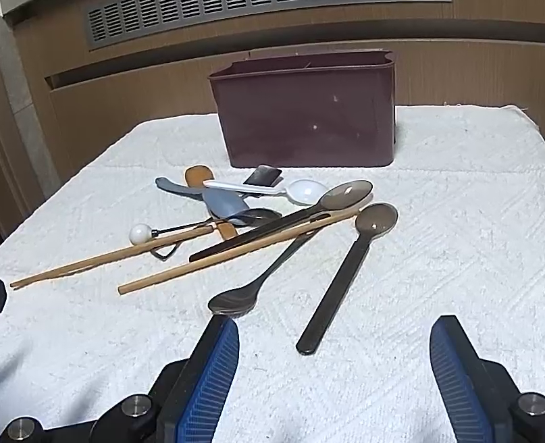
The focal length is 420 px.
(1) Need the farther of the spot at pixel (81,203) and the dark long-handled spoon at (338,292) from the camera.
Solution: the spot at pixel (81,203)
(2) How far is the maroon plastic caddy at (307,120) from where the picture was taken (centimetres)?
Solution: approx. 39.6 centimetres
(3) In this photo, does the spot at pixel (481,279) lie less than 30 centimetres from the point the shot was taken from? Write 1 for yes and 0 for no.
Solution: 1
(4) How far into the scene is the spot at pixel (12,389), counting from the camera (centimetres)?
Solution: approx. 23.7 centimetres
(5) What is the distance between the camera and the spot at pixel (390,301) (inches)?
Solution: approx. 10.0 inches
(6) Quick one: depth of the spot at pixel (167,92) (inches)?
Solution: approx. 25.6 inches
